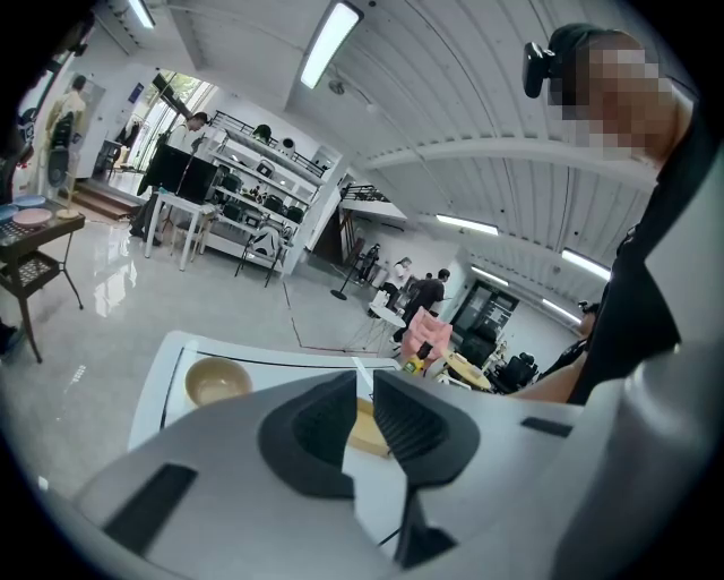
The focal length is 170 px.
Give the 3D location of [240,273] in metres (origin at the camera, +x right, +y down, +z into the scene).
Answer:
(-1.818, -0.235, 2.198)

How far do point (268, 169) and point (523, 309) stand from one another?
659.3cm

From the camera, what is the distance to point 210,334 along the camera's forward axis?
1.104 metres

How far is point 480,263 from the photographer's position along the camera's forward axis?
4.245 meters

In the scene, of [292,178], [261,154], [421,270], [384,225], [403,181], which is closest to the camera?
[261,154]

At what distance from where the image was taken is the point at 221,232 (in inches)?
100.84

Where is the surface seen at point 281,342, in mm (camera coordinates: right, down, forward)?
(-811, 523, 1543)

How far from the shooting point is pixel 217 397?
0.231 metres

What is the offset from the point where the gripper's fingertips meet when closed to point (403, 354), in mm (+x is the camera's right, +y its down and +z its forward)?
(535, 834, 2123)

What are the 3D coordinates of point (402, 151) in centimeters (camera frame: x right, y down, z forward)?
(59.4, -214.2, 219.1)

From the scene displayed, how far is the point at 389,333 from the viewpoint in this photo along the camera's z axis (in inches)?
126.57

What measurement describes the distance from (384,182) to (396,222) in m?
1.543

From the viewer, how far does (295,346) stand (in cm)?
161.8

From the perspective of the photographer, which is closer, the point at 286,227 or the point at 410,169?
the point at 410,169

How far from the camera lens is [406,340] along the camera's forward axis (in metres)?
2.280

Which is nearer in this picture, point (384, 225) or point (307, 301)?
point (307, 301)

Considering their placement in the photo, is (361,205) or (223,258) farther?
(361,205)

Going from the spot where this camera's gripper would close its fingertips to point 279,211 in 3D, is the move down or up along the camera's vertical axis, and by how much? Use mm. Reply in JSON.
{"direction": "up", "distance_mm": 1341}

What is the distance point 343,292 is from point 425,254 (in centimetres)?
237.6

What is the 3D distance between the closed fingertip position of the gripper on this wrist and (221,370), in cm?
34.0

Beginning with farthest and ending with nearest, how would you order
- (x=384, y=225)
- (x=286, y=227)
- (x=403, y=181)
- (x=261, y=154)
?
1. (x=384, y=225)
2. (x=286, y=227)
3. (x=403, y=181)
4. (x=261, y=154)

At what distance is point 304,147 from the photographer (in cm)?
583.5

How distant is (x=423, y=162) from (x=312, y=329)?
2631mm

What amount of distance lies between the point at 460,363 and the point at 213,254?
11.873 ft

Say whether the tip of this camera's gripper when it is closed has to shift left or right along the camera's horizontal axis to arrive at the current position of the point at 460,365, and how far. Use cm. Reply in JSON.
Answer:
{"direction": "right", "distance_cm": 90.9}

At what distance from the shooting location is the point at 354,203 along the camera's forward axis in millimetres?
4928

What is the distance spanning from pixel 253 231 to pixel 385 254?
3.502m
